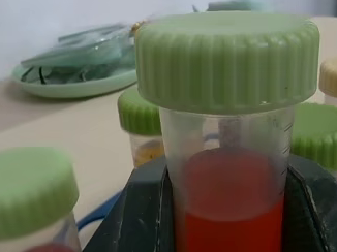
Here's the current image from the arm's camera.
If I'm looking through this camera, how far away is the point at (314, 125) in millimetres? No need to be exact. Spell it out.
one hundred twenty-nine millimetres
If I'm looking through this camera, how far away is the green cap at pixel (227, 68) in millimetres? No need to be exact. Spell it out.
sixty millimetres
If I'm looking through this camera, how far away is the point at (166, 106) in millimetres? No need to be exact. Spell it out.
sixty-seven millimetres
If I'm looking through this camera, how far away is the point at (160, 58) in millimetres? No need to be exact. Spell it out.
sixty-three millimetres
